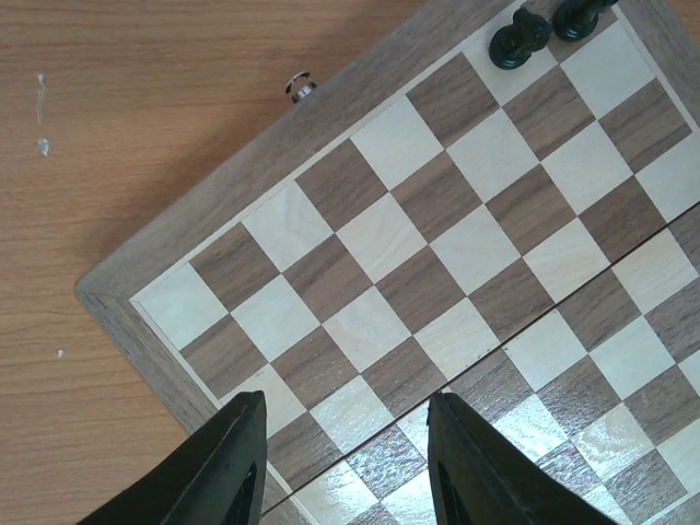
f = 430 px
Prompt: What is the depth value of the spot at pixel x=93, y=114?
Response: About 21.2 cm.

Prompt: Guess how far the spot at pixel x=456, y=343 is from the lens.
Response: About 19.8 cm.

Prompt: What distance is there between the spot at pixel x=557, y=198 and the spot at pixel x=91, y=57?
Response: About 23.3 cm.

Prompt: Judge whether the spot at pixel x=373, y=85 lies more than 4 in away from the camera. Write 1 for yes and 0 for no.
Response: 1

